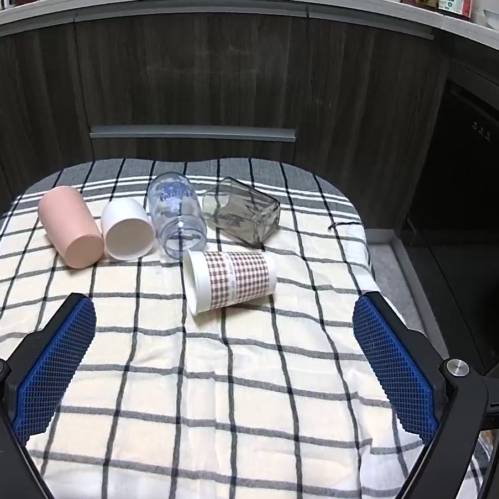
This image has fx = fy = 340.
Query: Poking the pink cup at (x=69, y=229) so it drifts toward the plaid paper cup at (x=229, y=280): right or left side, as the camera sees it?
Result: left
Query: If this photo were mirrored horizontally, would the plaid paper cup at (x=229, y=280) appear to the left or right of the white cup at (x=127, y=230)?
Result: left
